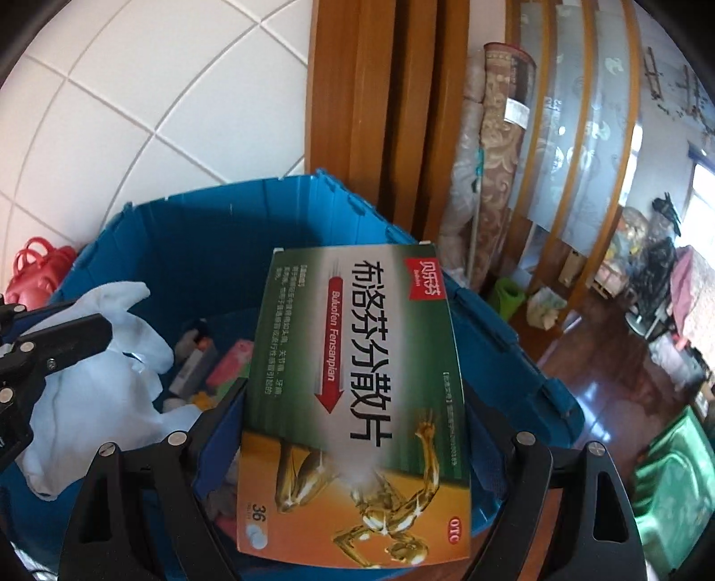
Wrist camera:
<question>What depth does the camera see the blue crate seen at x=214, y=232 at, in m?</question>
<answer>0.488 meters or so.</answer>
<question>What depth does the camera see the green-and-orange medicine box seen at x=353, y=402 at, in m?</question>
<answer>0.097 meters or so.</answer>
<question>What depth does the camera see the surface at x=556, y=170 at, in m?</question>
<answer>0.838 meters or so.</answer>
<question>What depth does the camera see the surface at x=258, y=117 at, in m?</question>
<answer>0.611 meters or so.</answer>
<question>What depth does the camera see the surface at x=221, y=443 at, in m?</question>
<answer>0.077 meters or so.</answer>
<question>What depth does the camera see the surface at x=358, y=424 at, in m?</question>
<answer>0.093 meters or so.</answer>
